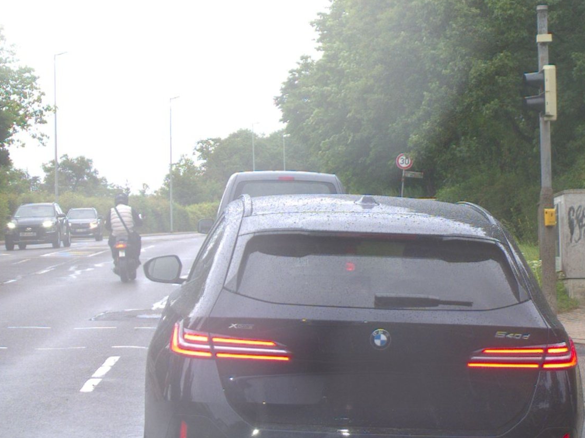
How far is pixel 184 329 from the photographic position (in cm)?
673

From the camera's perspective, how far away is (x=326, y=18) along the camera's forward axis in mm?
76163

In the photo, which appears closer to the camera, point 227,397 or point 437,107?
point 227,397

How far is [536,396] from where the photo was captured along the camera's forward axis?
675 cm

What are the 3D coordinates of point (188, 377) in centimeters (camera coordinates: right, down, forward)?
(-39, 59, 678)

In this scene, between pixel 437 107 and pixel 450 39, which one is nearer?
pixel 437 107

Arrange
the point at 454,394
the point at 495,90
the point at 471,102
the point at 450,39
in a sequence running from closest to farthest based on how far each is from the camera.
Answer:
the point at 454,394
the point at 495,90
the point at 471,102
the point at 450,39

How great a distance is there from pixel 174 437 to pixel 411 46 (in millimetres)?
38004

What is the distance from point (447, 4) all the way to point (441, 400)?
34.8 m

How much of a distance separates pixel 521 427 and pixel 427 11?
39.6 m

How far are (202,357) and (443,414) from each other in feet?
3.04

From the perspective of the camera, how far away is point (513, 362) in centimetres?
680

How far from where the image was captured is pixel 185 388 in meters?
6.76

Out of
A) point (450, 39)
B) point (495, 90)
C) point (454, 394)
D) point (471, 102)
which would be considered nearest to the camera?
point (454, 394)

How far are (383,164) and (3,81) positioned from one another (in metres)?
19.3

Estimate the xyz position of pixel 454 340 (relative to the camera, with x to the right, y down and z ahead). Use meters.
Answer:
(0.60, 0.45, 6.70)

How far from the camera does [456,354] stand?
6.75 m

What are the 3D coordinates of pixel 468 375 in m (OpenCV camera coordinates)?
(0.65, 0.58, 6.73)

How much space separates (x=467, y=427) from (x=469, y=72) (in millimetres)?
33158

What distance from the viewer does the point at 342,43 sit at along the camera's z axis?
70509mm

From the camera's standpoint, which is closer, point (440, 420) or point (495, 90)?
point (440, 420)

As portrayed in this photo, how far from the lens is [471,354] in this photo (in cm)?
680

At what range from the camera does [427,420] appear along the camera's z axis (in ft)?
22.0
